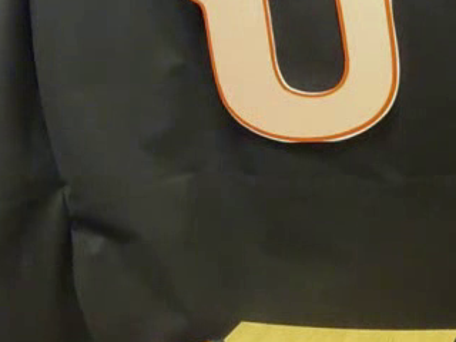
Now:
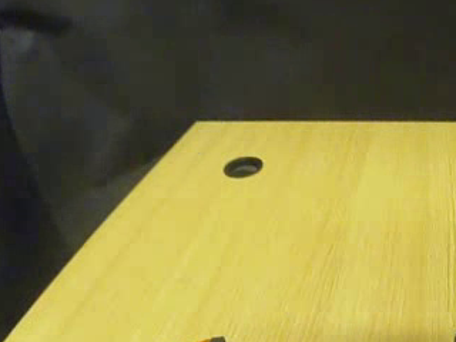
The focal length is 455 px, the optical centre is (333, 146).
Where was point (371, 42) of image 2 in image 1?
[395, 267]
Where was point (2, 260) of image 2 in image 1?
out of view
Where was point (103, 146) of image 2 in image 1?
[158, 334]
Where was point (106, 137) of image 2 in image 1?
[161, 328]
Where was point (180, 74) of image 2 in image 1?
[230, 286]
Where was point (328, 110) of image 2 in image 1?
[359, 322]
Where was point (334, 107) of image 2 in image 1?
[364, 319]
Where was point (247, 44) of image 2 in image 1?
[289, 266]
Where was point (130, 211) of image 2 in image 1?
out of view
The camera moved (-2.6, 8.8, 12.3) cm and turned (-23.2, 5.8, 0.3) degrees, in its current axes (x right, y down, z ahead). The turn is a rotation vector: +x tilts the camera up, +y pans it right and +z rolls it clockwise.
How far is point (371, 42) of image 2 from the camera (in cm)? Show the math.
Match in image 1: (395, 267)
Lens distortion: too large to triangulate
Depth by eye ≈ 61.2 cm
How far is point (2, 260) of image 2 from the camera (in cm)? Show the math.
Match in image 1: out of view, so can't triangulate
Depth by eye ≈ 60.3 cm
